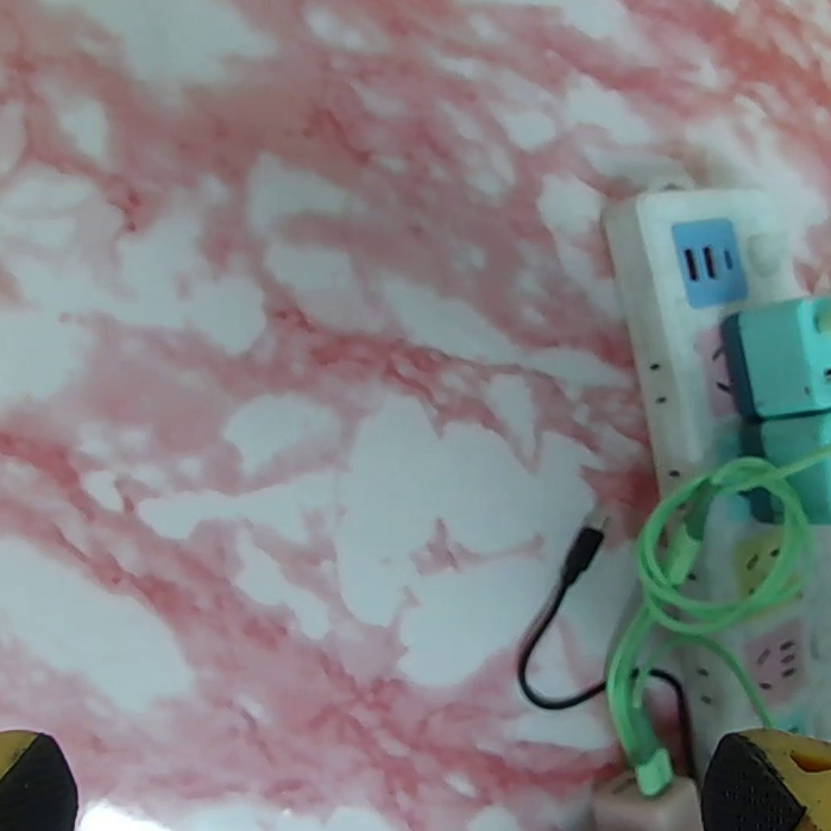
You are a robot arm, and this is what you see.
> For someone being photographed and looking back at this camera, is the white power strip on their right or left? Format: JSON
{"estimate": "left"}
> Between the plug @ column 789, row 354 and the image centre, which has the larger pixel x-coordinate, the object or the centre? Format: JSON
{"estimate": "the object"}
